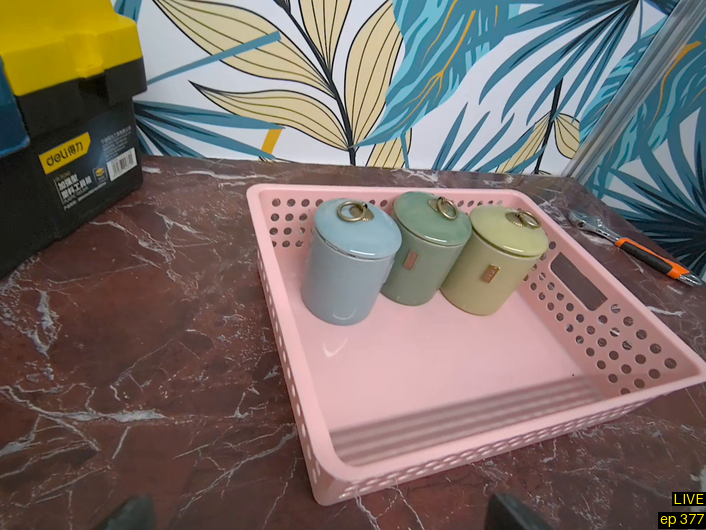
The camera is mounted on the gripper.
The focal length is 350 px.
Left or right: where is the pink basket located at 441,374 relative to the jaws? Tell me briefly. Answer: Right!
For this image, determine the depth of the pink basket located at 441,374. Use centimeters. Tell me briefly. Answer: The depth is 33.2 cm.
